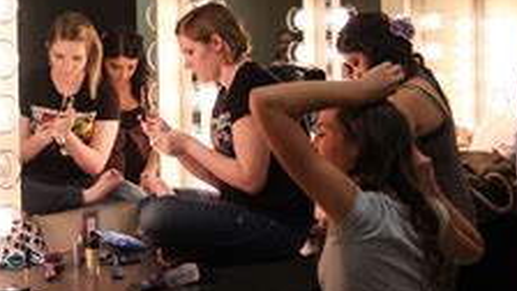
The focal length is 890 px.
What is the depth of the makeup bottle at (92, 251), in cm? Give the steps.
Opposite edges: (91, 231), (92, 272)
Physical size ≈ 10.2 cm
Size in the image = √((92 - 91)² + (272 - 231)²) = 41 px
Distance from the camera = focal length × physical size / size in the image = 890 × 10.2 / 41 = 221.4 cm
